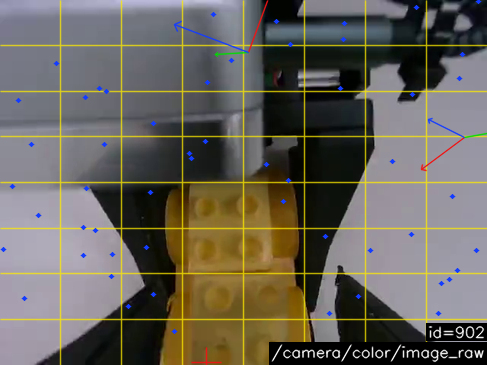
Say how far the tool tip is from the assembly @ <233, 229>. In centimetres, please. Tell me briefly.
Something like 2.2 cm.

